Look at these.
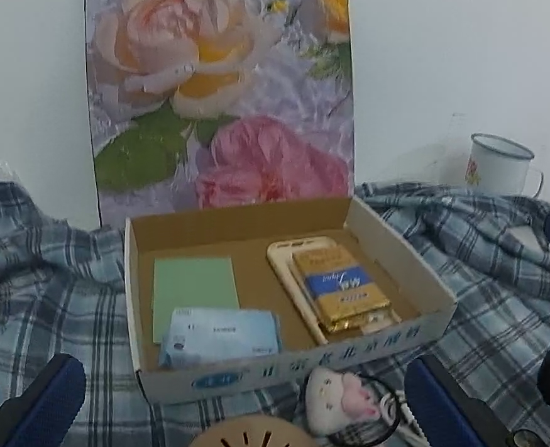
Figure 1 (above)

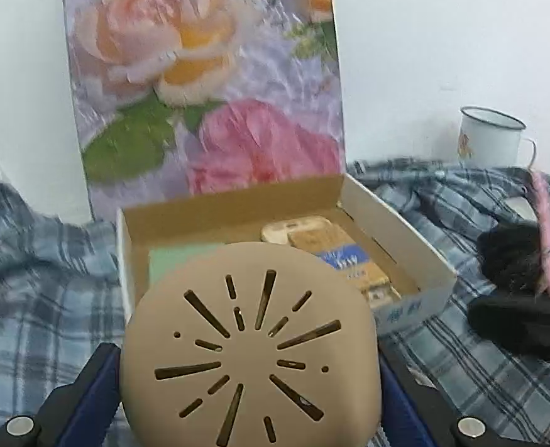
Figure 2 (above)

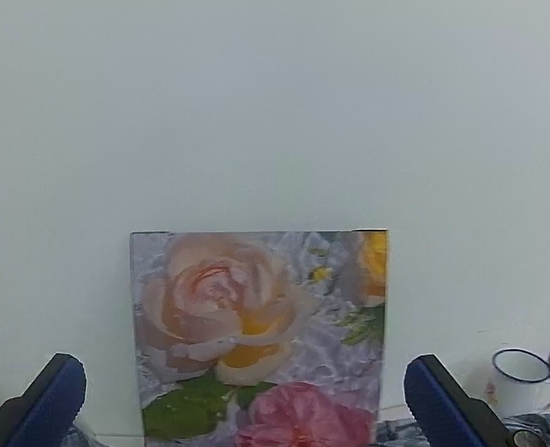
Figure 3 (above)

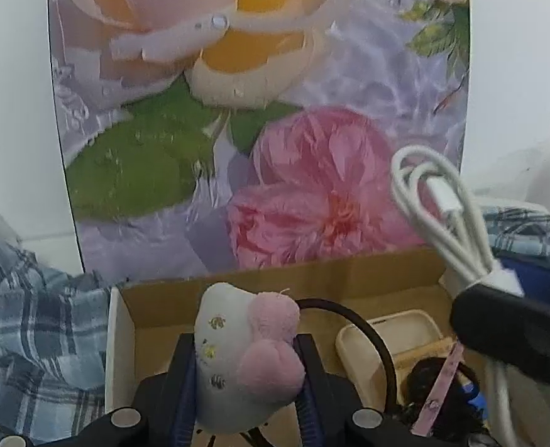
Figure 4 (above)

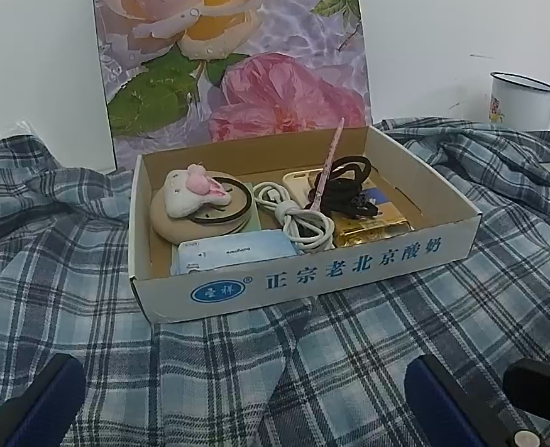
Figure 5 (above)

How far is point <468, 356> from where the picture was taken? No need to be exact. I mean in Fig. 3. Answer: about 0.56 m
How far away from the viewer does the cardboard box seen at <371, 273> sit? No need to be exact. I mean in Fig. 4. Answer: about 0.25 m
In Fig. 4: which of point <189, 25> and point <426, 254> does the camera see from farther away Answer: point <426, 254>
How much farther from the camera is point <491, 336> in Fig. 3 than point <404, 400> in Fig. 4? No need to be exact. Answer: 0.39 m
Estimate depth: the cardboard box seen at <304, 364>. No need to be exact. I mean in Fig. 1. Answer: about 0.24 m
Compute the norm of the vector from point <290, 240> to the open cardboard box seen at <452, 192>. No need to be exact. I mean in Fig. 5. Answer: about 0.14 m
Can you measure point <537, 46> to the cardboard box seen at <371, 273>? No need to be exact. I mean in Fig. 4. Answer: about 0.32 m
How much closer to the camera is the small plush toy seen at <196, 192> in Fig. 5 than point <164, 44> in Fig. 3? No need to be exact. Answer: 0.11 m
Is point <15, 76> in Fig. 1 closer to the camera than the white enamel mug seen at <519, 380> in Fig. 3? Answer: yes
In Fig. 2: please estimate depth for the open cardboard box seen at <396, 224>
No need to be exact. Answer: about 0.34 m
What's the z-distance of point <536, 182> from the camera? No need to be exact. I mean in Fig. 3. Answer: about 0.53 m
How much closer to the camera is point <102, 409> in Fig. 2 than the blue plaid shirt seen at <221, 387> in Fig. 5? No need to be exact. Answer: 0.09 m
